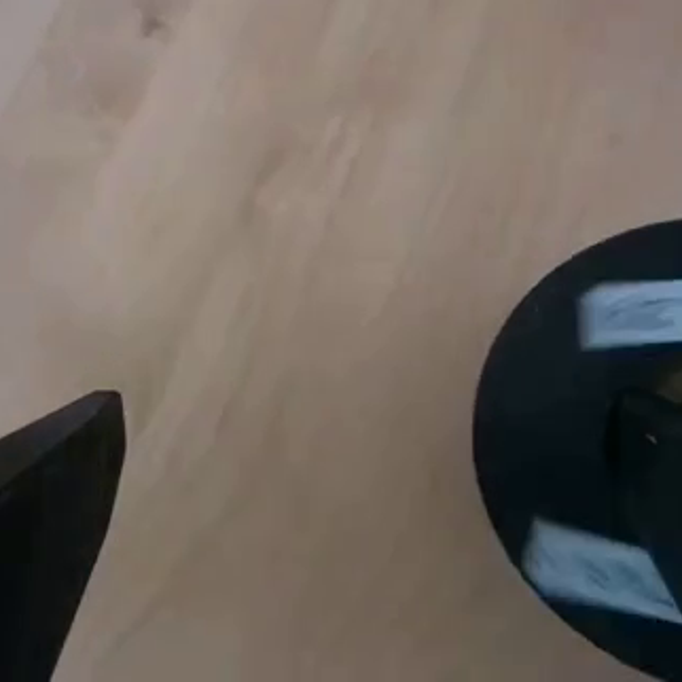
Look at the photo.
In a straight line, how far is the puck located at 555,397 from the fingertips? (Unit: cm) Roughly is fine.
3 cm
